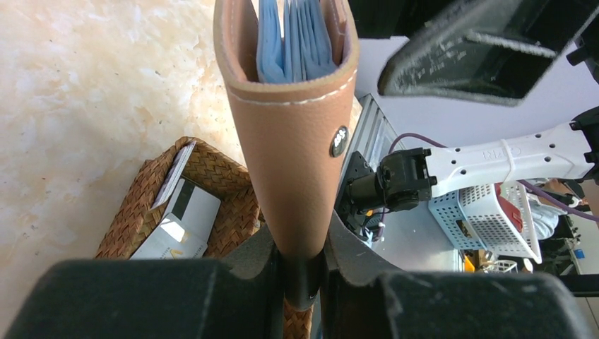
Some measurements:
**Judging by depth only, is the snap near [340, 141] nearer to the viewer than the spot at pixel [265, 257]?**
Yes.

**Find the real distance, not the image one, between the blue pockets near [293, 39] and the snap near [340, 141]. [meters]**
0.025 meters.

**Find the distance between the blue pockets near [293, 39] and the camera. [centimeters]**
6.6 centimeters.

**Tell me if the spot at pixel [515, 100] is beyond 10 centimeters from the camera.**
Yes.

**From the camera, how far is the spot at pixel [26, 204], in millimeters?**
227 millimeters.

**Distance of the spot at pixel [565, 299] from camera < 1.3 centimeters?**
No.

